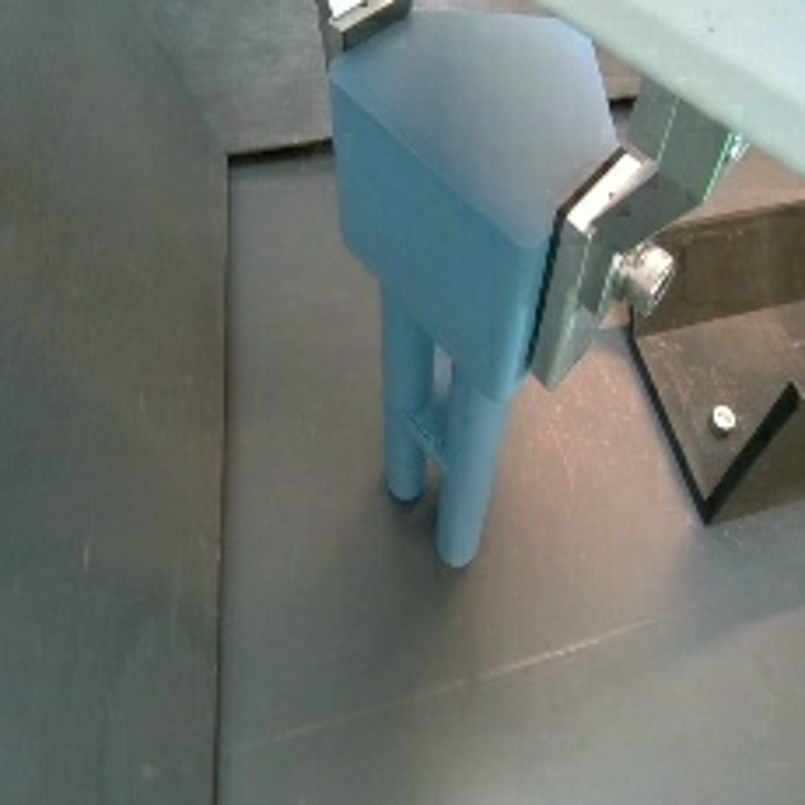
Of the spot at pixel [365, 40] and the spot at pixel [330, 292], the spot at pixel [330, 292] is lower.
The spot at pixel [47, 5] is 3 inches above the tabletop.
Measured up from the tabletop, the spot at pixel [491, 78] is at 6 inches.
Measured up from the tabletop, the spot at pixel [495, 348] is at 4 inches.
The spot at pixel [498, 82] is 6 inches above the tabletop.
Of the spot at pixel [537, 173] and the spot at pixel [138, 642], the spot at pixel [138, 642] is lower.
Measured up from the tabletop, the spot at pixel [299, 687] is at 0 inches.
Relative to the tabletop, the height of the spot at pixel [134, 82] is 2 inches.
